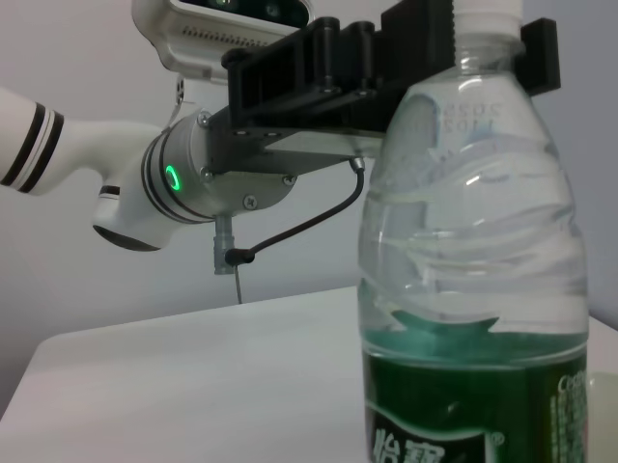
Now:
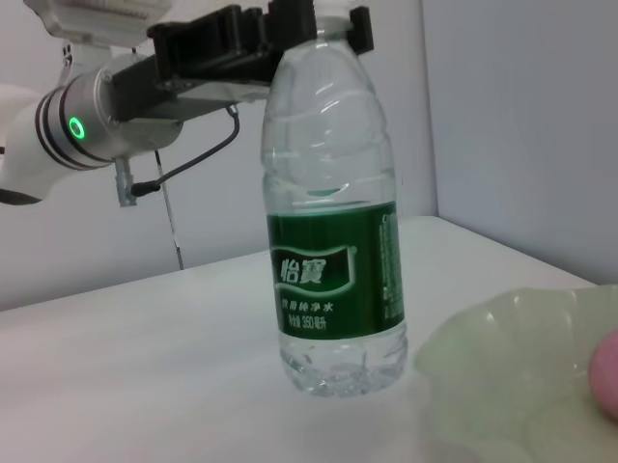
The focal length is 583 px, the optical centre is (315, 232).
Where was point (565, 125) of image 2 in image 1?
out of view
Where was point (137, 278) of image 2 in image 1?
[203, 300]
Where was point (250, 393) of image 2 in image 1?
[312, 439]
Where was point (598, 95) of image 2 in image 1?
out of view
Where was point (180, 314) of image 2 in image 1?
[243, 344]
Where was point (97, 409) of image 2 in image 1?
[160, 439]
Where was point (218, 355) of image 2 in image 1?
[281, 393]
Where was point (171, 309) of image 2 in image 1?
[235, 337]
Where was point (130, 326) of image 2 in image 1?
[195, 352]
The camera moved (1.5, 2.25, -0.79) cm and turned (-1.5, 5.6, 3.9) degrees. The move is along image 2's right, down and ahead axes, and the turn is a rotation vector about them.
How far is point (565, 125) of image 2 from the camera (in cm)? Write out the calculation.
In image 1: out of view, so can't triangulate
Estimated depth ≈ 58.0 cm
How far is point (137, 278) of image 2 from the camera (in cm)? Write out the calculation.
In image 1: (203, 300)
Lens distortion: small
Without the rotation = (203, 300) rotated by (1.5, -5.6, -3.9) degrees = (148, 296)
Parallax in y = 296 − 278 = 18 px
Pixels from centre = 296 − 232 = 64 px
Depth = (focal length × move down − pixels from centre × move ahead) ÷ parallax = (583 × 2.25 − 64 × (-0.79)) ÷ 18 = (1311.75 − (-50.56)) ÷ 18 = 1362.31 ÷ 18 = 75.7 cm
